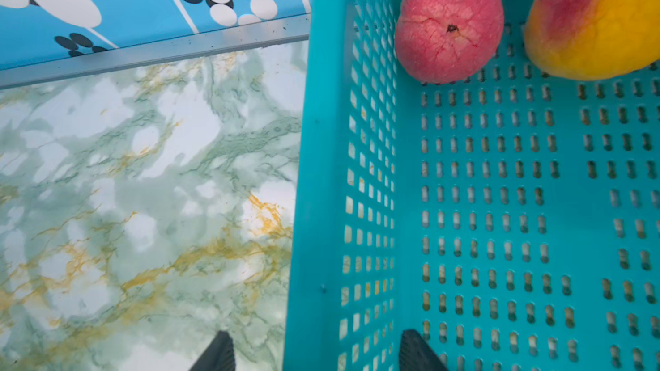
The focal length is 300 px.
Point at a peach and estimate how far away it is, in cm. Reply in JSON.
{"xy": [451, 11], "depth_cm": 15.9}
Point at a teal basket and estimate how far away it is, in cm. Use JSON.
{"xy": [508, 216], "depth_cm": 18.0}
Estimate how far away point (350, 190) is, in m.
0.121
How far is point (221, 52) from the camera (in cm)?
27.5
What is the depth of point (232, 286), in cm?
21.8
